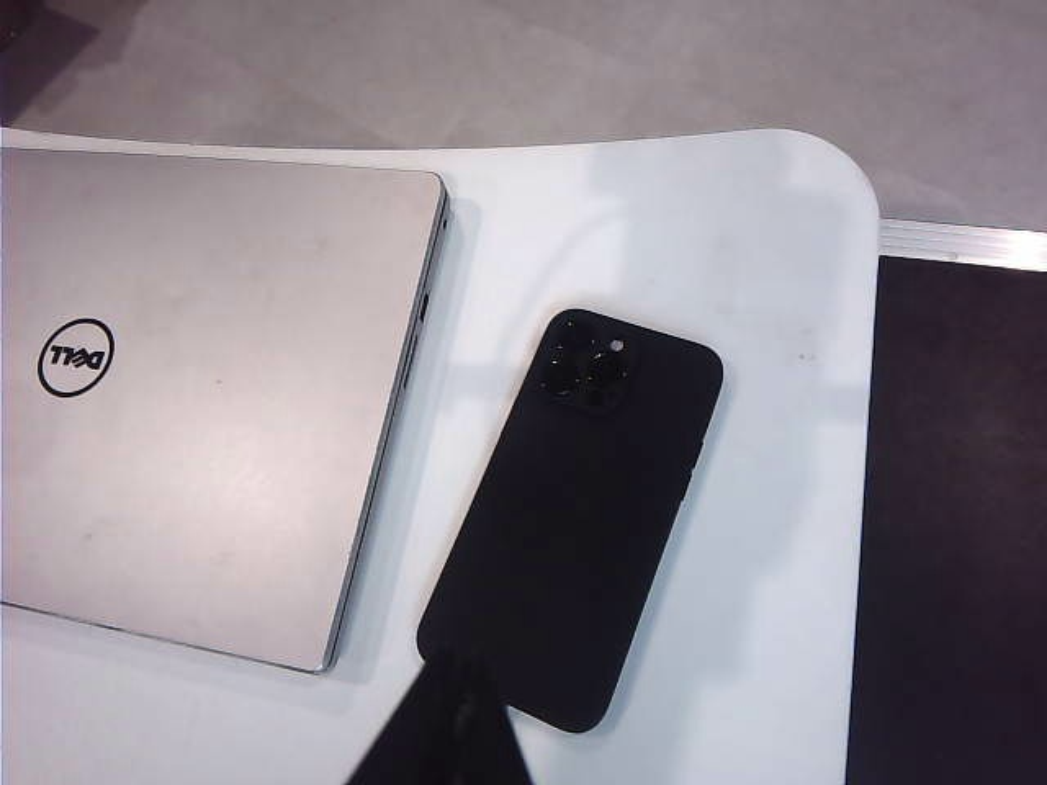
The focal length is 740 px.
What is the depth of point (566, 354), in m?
0.322
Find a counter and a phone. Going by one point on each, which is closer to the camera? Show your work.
Counter: at (720, 231), depth ≈ 33.9 cm
Phone: at (570, 517), depth ≈ 30.0 cm
Comparison: 30.0 < 33.9
Closer: phone
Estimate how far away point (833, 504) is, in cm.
29.2
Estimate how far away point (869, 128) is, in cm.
109.0
